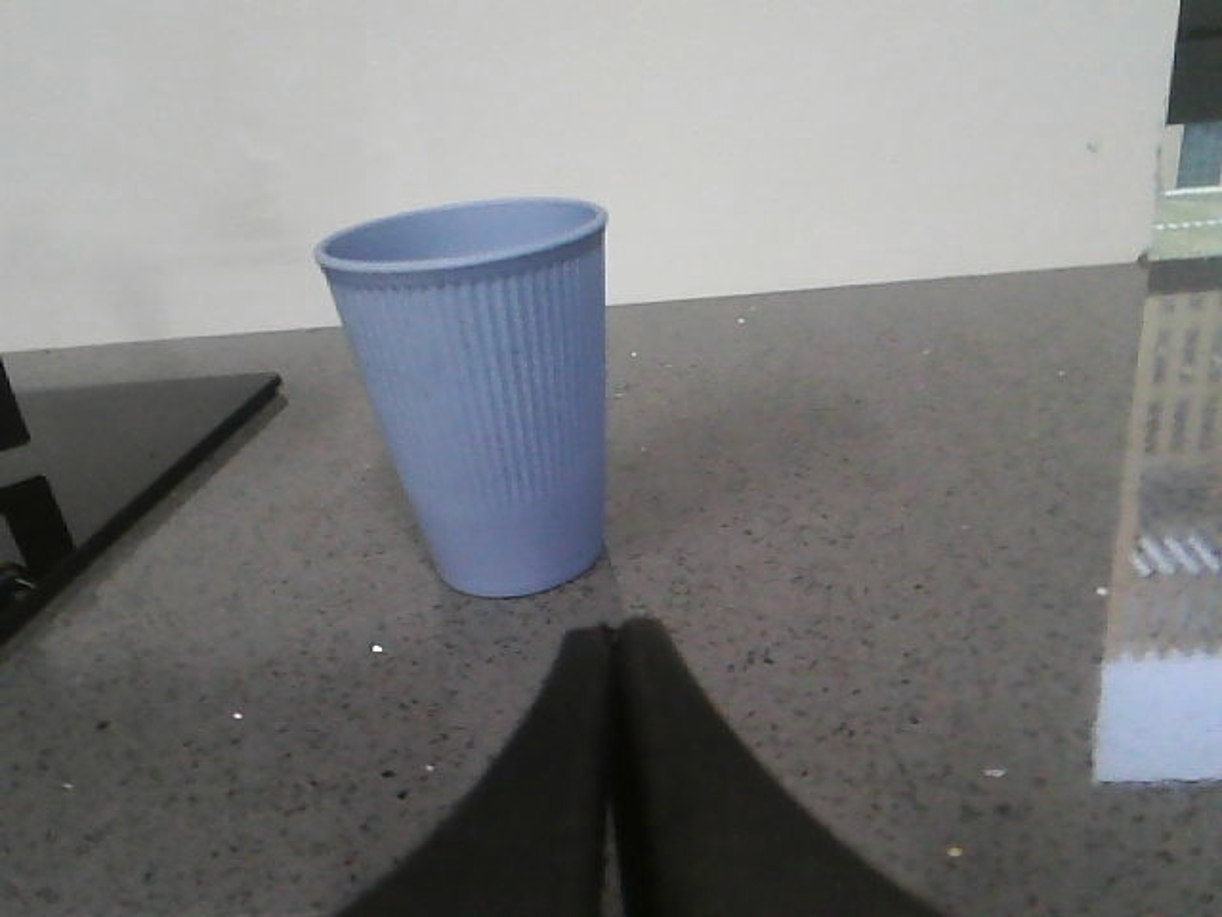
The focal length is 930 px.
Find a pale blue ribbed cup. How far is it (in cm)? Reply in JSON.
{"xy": [472, 304], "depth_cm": 23.3}
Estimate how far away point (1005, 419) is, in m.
0.362
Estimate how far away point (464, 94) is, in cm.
52.4
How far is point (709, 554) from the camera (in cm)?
29.3
